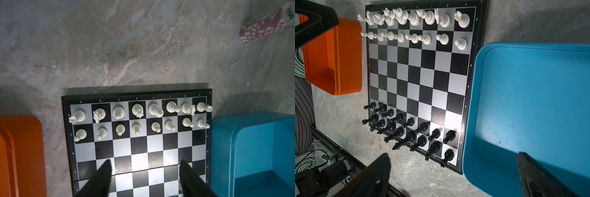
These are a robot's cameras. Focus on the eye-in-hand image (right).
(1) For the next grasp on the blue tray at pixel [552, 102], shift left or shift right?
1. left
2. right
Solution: 2.
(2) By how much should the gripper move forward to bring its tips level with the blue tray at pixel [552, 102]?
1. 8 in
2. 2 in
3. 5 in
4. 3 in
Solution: 4.
